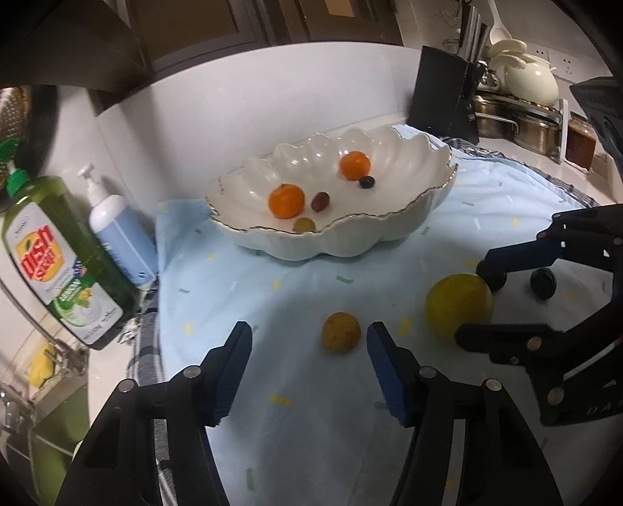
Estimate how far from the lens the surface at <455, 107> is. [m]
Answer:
Looks like 0.338 m.
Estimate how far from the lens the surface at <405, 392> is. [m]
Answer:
Looks like 0.067 m.
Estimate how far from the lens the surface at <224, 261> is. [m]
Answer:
Looks like 0.267 m.
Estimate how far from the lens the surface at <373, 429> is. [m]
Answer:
Looks like 0.111 m.
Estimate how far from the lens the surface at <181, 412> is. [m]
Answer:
Looks like 0.052 m.
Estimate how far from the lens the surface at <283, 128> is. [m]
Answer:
Looks like 0.353 m.
